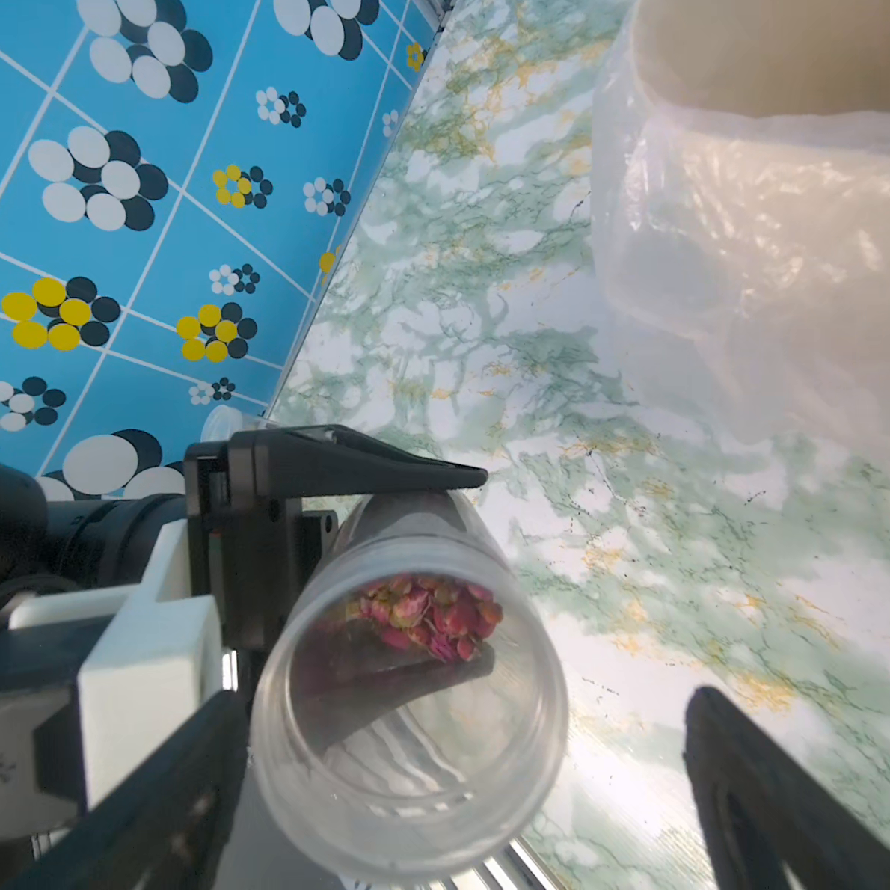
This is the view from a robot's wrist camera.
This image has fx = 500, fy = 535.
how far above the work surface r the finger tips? 293 millimetres
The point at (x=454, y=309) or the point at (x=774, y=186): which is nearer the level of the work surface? the point at (x=454, y=309)
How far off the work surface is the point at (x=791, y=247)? 254 millimetres
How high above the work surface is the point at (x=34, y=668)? 339 millimetres
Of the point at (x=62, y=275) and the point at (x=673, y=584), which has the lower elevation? the point at (x=673, y=584)
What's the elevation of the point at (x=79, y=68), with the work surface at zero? 281 millimetres
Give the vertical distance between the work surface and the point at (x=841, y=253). 256 millimetres
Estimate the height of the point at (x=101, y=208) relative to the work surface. 221 millimetres
